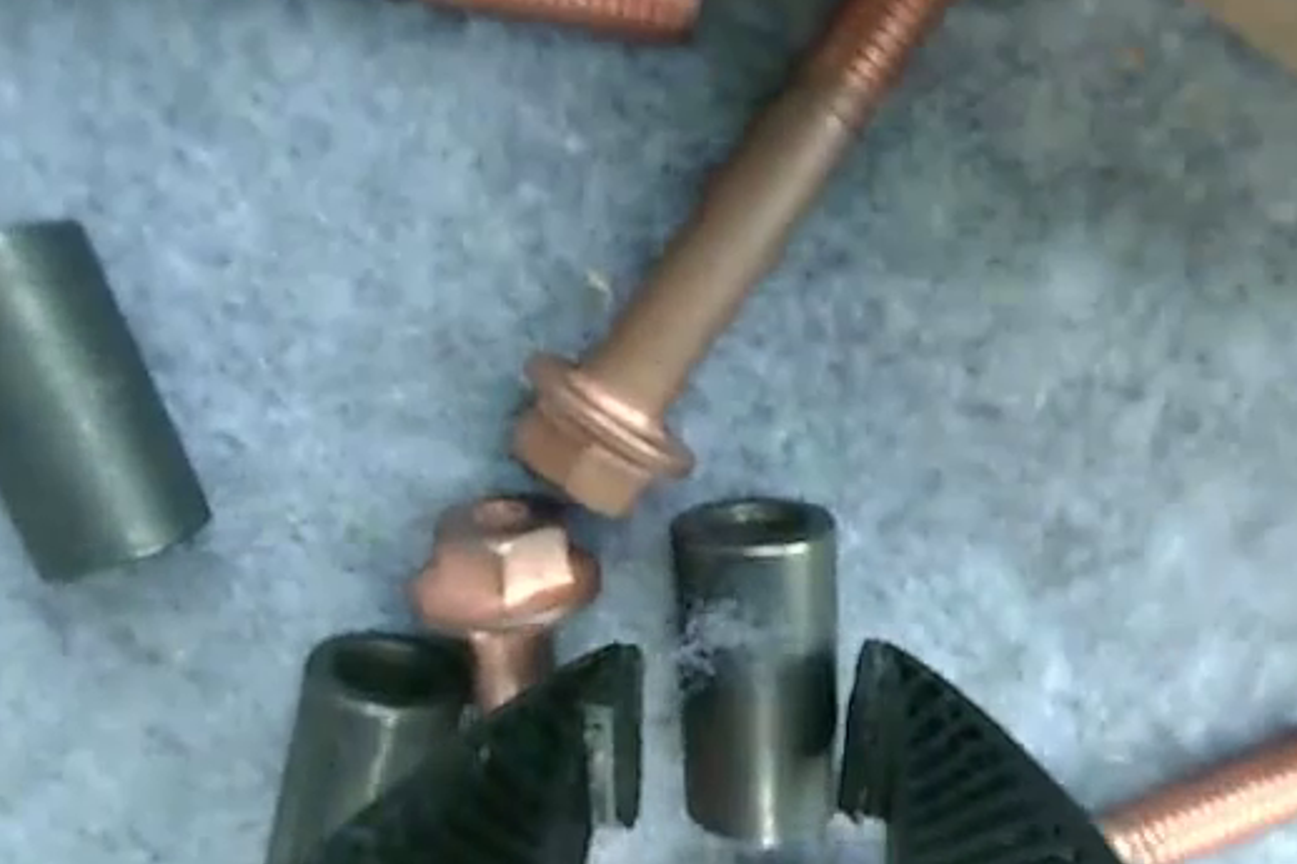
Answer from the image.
Operator: How far would I have to move to get from the long bolt @ [754, 211] to the upright-lying dark sleeve @ [754, 667] in a straight line?
A. 46 mm
B. 86 mm
Robot: A
Operator: What would you say the width of the upright-lying dark sleeve is, in millimetres?
Robot: 16 mm
Operator: Measure longest side of the upright-lying dark sleeve.
A. 38 mm
B. 18 mm
Robot: A
